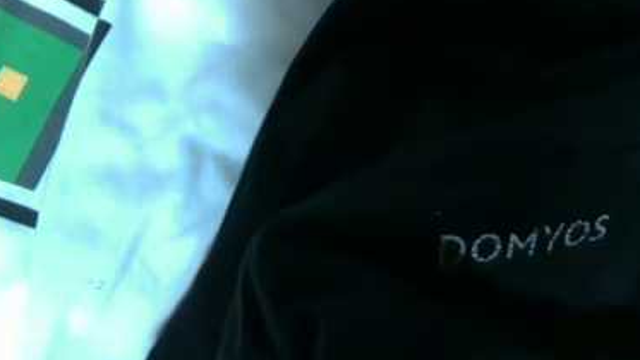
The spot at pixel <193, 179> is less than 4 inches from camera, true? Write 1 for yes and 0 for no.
0
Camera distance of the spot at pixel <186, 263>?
About 21 centimeters from the camera.
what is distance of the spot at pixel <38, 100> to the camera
I'd say 20 centimeters.
